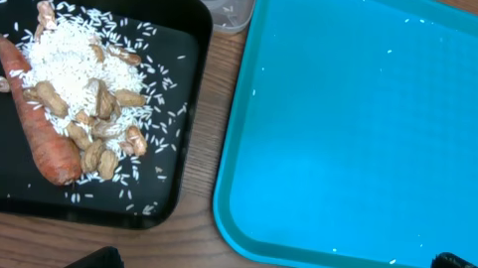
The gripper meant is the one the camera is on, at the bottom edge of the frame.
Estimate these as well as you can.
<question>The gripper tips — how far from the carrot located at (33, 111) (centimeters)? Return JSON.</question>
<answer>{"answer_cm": 22.7}</answer>
